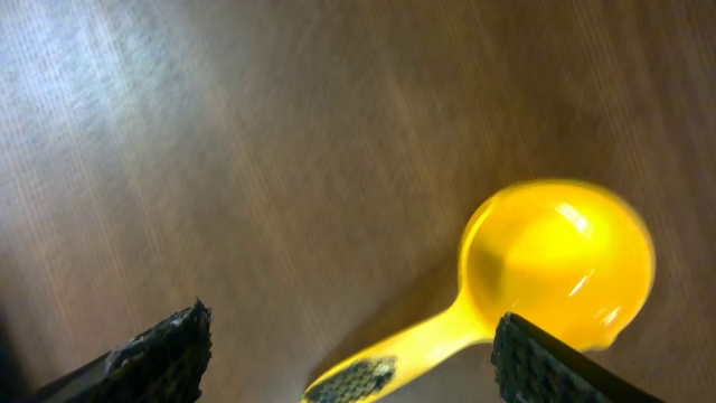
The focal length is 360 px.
> You're trying to reach the yellow scoop at 555,268. Move left or right?
A) right
B) left
A)
> Measured only along the gripper's pointing direction, how far away from the fingertips is the yellow scoop at 555,268?
A) 0.301m
B) 0.062m
C) 0.178m
D) 0.106m
B)
